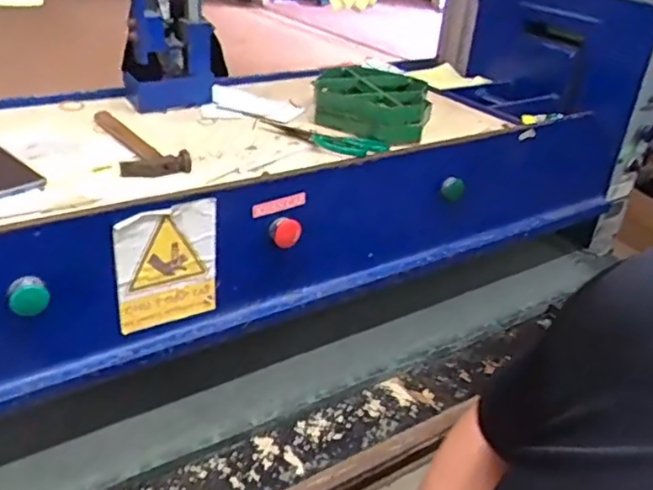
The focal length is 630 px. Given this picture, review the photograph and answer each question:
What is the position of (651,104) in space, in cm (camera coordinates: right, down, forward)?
(64.6, -27.8, 124.7)

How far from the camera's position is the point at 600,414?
0.248m

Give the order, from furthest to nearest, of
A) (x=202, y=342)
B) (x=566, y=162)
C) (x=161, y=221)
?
1. (x=566, y=162)
2. (x=202, y=342)
3. (x=161, y=221)

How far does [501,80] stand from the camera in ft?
4.731

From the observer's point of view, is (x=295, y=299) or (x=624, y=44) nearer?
(x=295, y=299)

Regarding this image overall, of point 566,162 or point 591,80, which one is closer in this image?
point 566,162

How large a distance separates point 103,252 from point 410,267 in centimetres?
51.0

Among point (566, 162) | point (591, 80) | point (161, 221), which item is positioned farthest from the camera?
point (591, 80)

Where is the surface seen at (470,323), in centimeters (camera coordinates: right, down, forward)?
(25.6, 14.0, 111.6)

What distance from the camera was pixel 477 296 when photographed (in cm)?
117.0

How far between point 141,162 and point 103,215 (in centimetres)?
13.1

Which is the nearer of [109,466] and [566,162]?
[109,466]

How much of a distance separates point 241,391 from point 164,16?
618 mm

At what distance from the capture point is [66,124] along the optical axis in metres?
0.955

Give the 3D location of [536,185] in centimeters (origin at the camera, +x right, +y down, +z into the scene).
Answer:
(40.7, -11.5, 121.9)

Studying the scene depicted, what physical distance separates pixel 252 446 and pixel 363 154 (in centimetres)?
44.1

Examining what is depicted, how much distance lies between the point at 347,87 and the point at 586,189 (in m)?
0.560

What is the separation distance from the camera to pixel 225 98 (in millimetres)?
1102

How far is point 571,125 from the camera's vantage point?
113.7cm

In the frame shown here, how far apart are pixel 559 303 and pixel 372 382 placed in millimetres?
465

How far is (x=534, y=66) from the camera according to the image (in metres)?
1.430

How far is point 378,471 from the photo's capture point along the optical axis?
2.773 feet

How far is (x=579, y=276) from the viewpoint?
130.8 centimetres
